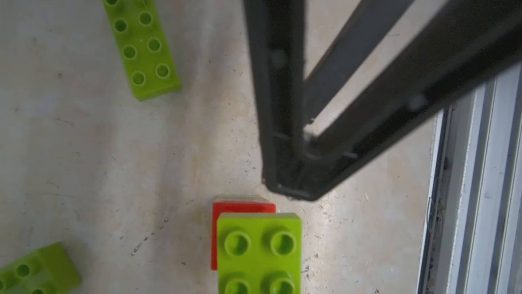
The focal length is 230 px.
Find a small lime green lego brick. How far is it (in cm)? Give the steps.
Location: (129, 5)
Endpoints: (118, 48), (164, 34)
Apparent span = √((164 - 118)² + (48 - 34)²) = 48 px
Real span ≈ 2.9 cm
Depth = focal length × real span / apparent span = 230 × 2.9 / 48 = 13.9 cm
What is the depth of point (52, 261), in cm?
13.8
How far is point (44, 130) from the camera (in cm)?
14.7
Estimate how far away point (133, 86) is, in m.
0.143
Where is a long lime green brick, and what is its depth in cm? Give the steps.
Location: (259, 239)
Endpoints: (219, 292), (300, 292)
Apparent span = 300 - 219 = 81 px
Real span ≈ 2.8 cm
Depth = focal length × real span / apparent span = 230 × 2.8 / 81 = 8.0 cm
